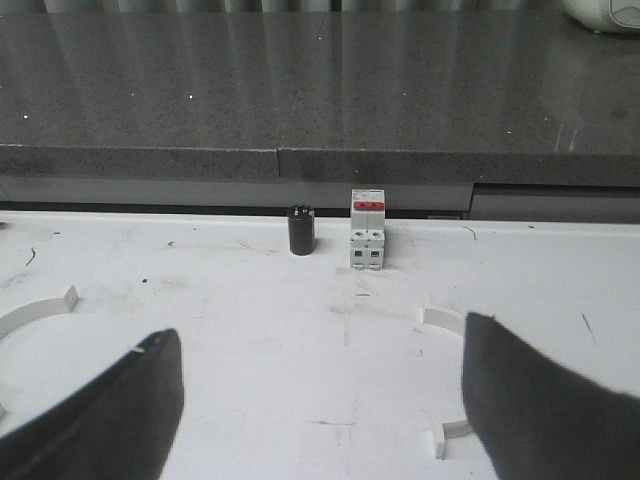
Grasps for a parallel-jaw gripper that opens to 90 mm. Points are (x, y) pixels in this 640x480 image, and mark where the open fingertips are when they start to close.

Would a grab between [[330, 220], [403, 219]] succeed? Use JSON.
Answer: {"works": true}

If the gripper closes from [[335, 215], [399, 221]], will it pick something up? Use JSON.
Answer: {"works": true}

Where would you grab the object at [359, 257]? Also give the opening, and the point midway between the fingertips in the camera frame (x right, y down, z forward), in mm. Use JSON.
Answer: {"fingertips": [[341, 224], [394, 225]], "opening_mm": 56, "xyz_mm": [54, -4, 526]}

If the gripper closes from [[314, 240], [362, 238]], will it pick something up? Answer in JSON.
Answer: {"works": false, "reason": "finger_hits_object"}

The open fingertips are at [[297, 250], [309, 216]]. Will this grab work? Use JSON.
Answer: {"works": true}

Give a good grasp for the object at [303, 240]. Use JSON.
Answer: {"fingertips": [[279, 233], [323, 231]]}

